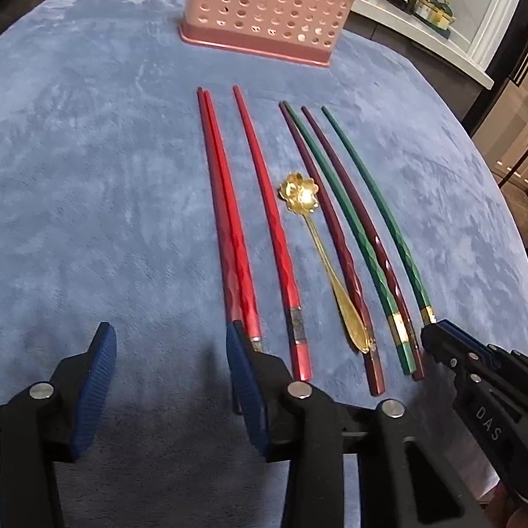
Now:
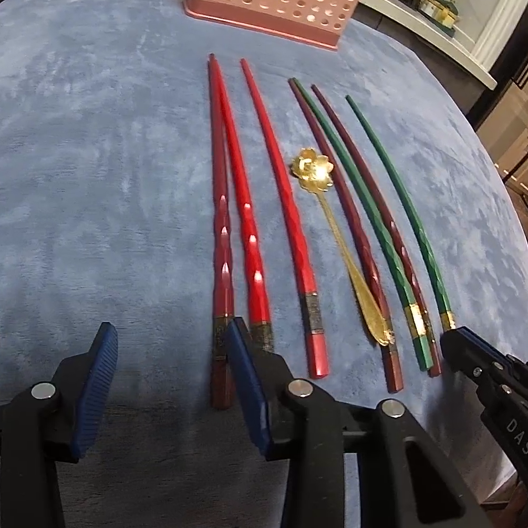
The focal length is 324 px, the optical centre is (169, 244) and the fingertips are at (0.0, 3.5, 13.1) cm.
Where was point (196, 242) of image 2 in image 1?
[191, 265]
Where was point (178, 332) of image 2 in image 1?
[176, 344]
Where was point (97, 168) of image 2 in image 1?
[103, 201]
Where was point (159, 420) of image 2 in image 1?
[161, 420]
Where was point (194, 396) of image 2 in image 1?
[191, 400]
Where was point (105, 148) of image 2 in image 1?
[109, 181]
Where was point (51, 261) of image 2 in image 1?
[65, 285]
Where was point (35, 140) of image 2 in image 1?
[46, 174]
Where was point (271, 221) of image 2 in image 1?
[260, 243]
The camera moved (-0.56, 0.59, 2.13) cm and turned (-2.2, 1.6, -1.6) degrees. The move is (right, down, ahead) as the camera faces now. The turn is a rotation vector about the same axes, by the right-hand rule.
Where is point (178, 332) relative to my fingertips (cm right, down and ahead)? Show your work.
In image 1: (176, 344)
Lens distortion: small
Corrected for the turn = (176, 344) rotated by (2.2, -1.6, 1.6) degrees = (164, 331)
Disparity in x = 164 − 178 = -14 px
Pixels from centre = 164 − 169 = -5 px
Depth = (focal length × move right − pixels from centre × move ahead) / disparity = (324 × (-0.56) − (-5) × 2.13) / (-14) = (-181.44 − (-10.65)) / (-14) = -170.79 / (-14) = 12.2 cm
Right of the camera = (x − centre x) × depth / focal length = (178 − 169) × 12.2 / 324 = 0.3 cm
Down from the camera = (y − centre y) × depth / focal length = (332 − 244) × 12.2 / 324 = 3.3 cm
From the fingertips = (right, down, depth) − fingertips = (0.3, 3.3, 12.2) − (0.0, 3.5, 13.1) = (0.3, -0.2, -0.9) cm
Is that point where the fingertips would close? yes
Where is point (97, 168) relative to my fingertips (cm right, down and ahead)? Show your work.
In image 1: (103, 201)
Lens distortion: too large to triangulate
Depth by eye ≈ 16.3 cm
Right of the camera ≈ -3.7 cm
Down from the camera ≈ -4.0 cm
From the fingertips = (right, down, depth) − fingertips = (-3.7, -4.0, 16.3) − (0.0, 3.5, 13.1) = (-3.7, -7.5, 3.2) cm
Is that point where the fingertips would close? no
